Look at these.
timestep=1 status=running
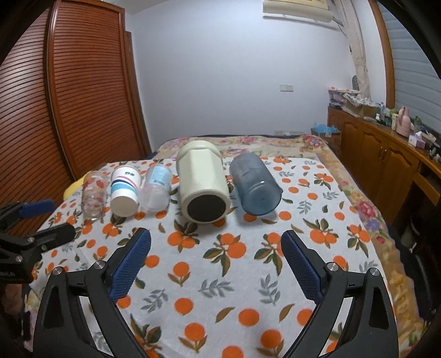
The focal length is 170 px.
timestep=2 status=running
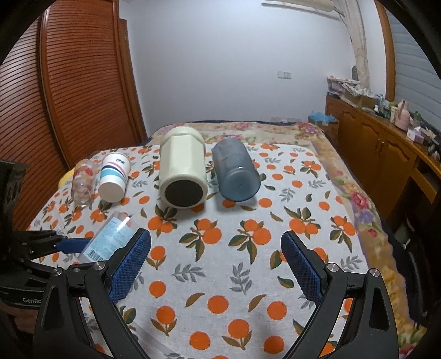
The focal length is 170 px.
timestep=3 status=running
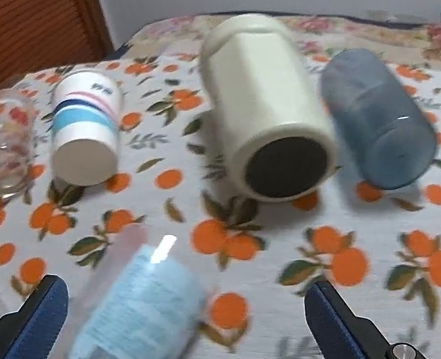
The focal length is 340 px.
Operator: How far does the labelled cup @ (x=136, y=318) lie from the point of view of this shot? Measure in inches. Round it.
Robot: 5
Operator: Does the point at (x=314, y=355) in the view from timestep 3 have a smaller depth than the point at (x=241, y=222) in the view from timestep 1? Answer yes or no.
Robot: Yes.
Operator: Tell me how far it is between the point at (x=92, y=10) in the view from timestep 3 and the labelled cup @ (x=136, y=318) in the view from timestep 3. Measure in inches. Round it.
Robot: 56
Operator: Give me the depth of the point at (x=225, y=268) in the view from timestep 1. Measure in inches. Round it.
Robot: 7
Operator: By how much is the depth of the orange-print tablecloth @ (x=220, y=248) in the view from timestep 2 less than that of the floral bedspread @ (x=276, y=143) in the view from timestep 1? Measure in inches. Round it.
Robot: 41
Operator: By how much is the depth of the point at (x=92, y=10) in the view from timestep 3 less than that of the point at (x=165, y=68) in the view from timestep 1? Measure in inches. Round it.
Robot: 22
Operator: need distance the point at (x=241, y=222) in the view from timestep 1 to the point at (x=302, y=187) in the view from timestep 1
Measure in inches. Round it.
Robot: 6
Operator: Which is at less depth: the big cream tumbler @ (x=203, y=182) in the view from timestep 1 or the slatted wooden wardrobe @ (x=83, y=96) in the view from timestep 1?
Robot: big cream tumbler
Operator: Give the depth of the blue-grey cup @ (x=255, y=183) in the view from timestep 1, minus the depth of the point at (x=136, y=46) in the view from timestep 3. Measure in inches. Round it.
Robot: -37
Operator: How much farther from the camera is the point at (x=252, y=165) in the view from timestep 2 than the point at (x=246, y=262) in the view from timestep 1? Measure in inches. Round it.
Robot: 2
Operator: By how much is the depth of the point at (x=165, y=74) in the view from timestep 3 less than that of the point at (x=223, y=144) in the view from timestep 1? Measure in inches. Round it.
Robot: 36
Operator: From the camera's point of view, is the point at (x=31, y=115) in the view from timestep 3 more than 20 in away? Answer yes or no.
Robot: No.
